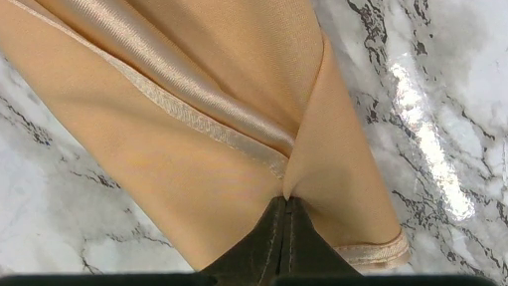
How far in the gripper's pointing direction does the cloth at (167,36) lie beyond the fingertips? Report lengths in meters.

0.035 meters

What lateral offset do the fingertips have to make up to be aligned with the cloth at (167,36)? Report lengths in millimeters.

40 millimeters to the left

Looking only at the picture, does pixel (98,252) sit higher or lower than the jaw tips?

lower

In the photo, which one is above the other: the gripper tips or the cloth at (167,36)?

the cloth at (167,36)

